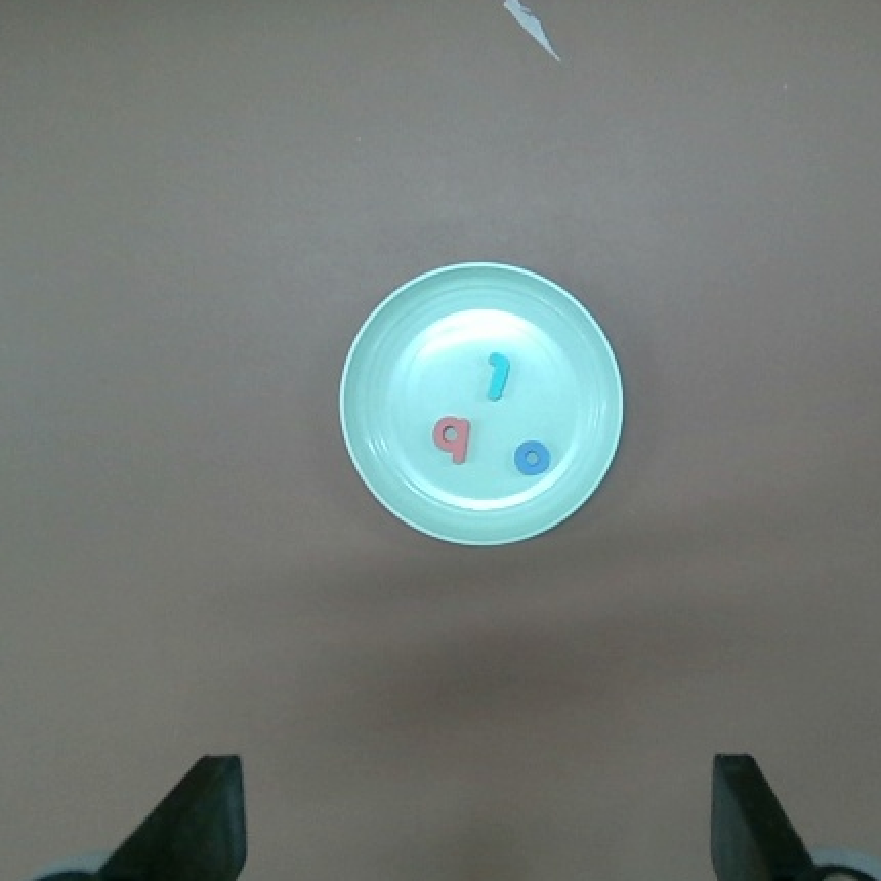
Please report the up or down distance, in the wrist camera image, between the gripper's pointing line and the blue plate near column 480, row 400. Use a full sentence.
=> The gripper's vertical error to the blue plate near column 480, row 400, expressed in its own frame, is 7.8 centimeters up.
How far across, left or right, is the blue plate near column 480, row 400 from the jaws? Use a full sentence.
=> The off-center distance of the blue plate near column 480, row 400 from the gripper centerline is 2.7 centimeters to the left.
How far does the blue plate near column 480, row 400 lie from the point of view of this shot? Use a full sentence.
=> The distance between the camera and the blue plate near column 480, row 400 comes out to 57.4 centimeters.
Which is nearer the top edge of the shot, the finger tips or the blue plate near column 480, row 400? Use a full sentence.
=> The blue plate near column 480, row 400 is nearer the top of the shot than the finger tips.
